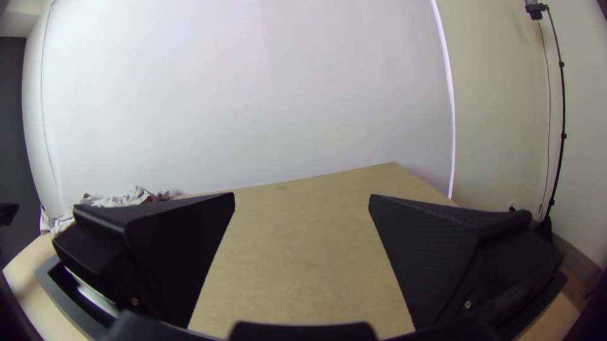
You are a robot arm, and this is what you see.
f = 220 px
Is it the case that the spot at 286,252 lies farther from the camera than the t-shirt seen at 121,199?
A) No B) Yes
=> A) No
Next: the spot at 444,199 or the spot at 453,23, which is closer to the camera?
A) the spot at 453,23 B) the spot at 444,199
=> B) the spot at 444,199
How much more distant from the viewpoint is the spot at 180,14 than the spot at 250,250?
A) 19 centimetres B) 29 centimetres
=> A) 19 centimetres
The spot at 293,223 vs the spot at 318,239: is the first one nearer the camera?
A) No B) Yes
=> A) No
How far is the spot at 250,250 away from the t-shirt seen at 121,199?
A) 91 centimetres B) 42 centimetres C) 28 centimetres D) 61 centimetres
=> D) 61 centimetres
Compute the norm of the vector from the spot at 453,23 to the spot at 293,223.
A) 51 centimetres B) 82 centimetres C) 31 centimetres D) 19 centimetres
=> B) 82 centimetres
